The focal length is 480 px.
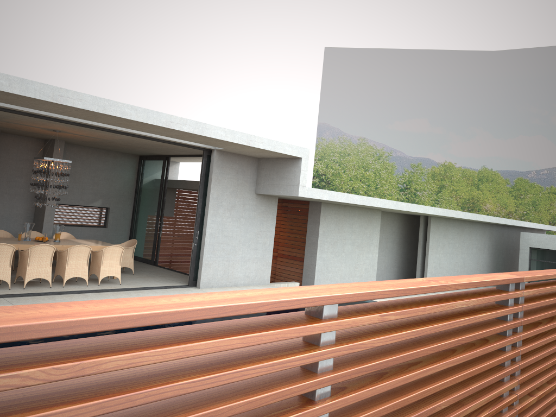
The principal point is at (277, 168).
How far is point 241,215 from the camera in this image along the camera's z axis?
12.0 meters

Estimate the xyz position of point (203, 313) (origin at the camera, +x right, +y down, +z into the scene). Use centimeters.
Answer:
(-18, 35, 117)

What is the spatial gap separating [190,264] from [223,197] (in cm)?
175

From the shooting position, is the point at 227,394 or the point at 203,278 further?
the point at 203,278

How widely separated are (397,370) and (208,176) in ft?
32.3

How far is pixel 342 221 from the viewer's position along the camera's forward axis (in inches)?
592

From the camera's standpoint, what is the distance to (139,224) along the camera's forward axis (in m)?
14.8

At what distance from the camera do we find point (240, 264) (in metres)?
12.0

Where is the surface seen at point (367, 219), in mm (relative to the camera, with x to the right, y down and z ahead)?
(2977, 1713, 15994)

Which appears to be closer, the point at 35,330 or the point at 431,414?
the point at 35,330

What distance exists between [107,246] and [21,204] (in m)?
3.56

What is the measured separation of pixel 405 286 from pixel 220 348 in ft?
3.15

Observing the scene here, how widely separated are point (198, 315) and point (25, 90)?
695cm

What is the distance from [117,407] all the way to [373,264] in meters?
16.0

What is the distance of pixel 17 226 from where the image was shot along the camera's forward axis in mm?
12741

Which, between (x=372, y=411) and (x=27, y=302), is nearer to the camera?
(x=372, y=411)

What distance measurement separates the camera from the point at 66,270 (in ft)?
31.7

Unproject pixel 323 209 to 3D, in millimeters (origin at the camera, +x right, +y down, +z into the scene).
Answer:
(1371, 1244, 14342)

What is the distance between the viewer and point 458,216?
17.6m

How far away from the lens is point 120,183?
48.7ft

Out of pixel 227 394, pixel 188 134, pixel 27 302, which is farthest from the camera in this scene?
pixel 188 134

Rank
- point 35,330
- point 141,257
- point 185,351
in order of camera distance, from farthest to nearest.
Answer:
point 141,257
point 185,351
point 35,330

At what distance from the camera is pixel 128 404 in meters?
1.03
